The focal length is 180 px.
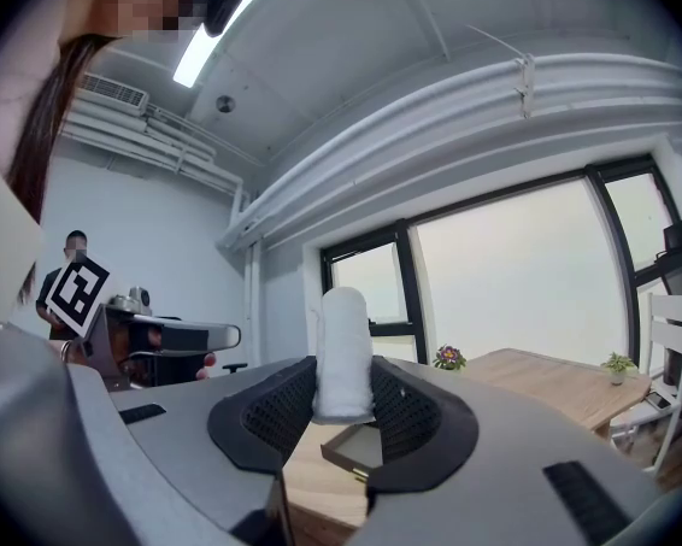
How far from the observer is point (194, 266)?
5.639 feet

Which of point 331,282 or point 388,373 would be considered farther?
point 331,282

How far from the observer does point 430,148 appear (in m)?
0.950

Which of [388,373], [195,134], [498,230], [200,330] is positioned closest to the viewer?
[388,373]

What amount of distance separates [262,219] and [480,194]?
6.144 ft

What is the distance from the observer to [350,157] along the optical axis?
42.00 inches

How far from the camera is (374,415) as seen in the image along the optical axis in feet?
0.296

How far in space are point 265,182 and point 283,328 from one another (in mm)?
1975

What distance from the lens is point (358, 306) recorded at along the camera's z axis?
0.400 ft

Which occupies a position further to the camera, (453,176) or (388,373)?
(453,176)

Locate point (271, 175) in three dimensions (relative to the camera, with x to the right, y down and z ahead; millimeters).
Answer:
(-952, -1334, 2217)

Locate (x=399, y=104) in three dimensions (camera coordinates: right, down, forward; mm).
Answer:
(292, -846, 685)

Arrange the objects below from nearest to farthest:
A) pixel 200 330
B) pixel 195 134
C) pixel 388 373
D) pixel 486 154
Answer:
pixel 388 373 → pixel 200 330 → pixel 486 154 → pixel 195 134

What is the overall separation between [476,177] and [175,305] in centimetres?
278.1

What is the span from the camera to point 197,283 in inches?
67.24

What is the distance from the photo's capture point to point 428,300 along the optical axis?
4.302 feet

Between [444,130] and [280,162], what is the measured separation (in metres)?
2.061

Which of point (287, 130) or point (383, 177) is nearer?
point (383, 177)

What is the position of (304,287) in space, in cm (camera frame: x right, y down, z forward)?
(-34.2, 13.6, 166.8)

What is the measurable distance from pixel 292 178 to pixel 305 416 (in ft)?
4.294

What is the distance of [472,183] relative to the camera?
0.962m

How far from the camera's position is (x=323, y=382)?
0.096 meters

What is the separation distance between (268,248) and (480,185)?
87.09 inches
